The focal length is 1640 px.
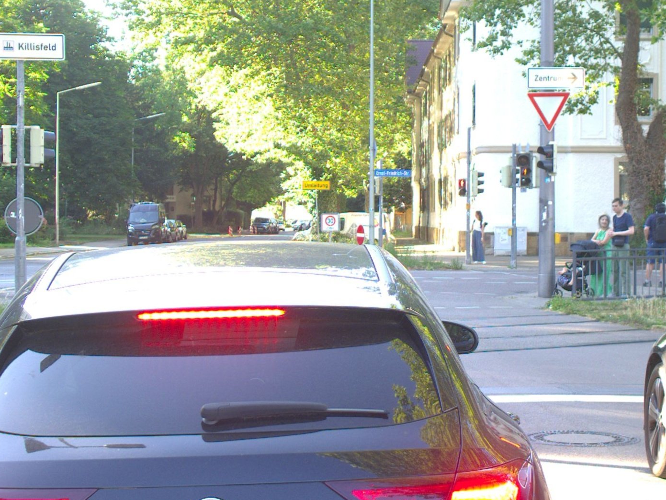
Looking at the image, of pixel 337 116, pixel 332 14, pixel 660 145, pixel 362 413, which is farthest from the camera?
pixel 337 116

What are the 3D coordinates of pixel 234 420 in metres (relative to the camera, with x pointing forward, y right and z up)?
(3.83, -0.23, -0.40)

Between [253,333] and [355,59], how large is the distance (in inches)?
2287

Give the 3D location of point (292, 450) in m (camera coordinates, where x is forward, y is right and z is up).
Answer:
(3.83, -0.10, -0.47)

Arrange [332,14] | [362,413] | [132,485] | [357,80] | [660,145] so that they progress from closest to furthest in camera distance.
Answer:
1. [132,485]
2. [362,413]
3. [660,145]
4. [332,14]
5. [357,80]

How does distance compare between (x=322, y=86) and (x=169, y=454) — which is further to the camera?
(x=322, y=86)

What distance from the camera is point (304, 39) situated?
200 ft

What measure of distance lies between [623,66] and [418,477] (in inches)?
1794

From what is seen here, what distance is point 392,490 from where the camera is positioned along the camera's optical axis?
12.1 ft

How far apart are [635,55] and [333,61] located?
17.8 metres

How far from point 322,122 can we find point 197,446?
197 ft

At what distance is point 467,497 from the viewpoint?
378cm

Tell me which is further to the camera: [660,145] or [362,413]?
[660,145]

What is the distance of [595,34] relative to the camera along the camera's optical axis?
4764 cm

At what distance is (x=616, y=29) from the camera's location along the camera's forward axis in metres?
48.1

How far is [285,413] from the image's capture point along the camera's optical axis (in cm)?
385

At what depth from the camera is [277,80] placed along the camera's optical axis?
256ft

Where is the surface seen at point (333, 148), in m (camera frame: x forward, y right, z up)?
(62.67, 0.00, 3.85)

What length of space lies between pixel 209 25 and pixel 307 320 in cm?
6378

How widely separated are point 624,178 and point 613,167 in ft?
1.76

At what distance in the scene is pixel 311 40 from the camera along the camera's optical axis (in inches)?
2858

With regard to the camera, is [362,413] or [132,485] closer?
[132,485]

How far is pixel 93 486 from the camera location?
3598 mm
